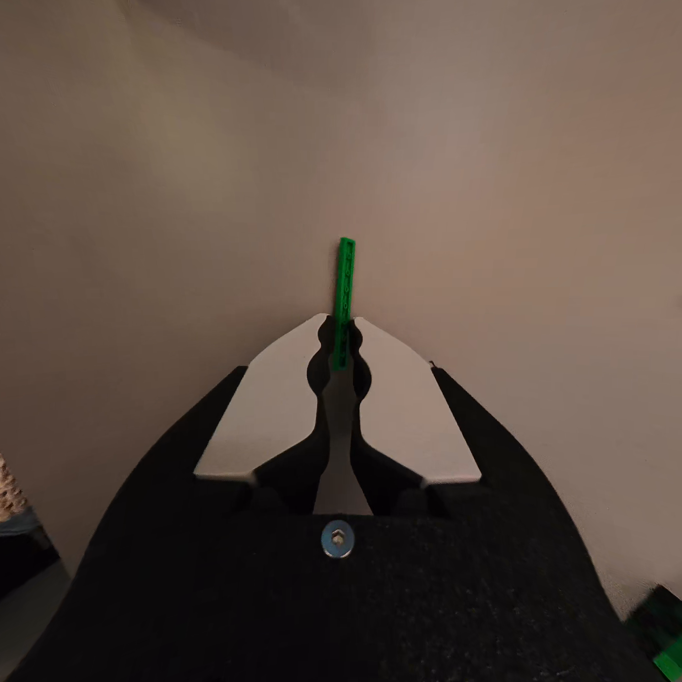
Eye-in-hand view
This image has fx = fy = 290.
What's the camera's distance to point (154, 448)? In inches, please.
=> 2.7 in
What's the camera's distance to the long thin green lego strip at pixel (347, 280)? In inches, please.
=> 5.6 in
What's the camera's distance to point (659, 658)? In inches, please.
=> 5.6 in
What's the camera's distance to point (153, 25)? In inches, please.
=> 5.3 in
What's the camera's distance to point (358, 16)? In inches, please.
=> 5.3 in
